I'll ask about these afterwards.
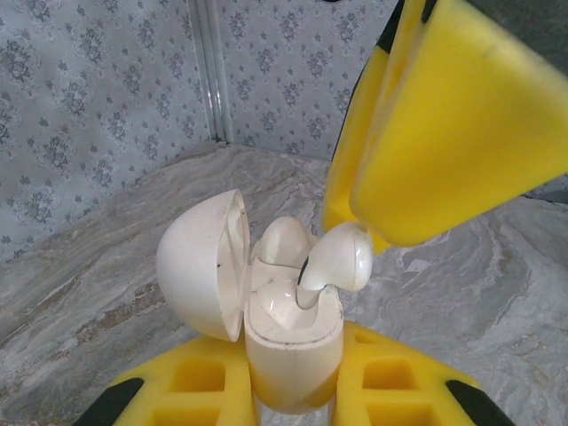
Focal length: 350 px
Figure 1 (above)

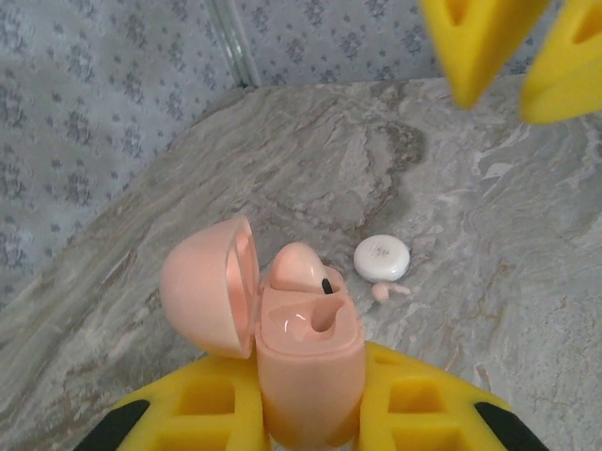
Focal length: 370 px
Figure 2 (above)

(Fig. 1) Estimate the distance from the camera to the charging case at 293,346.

Maybe 6.2 cm.

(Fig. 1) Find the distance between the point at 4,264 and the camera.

Close to 46.4 cm.

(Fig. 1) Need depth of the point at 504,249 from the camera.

It's 45.2 cm away.

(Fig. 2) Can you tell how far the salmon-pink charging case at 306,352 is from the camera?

Approximately 5.9 cm.

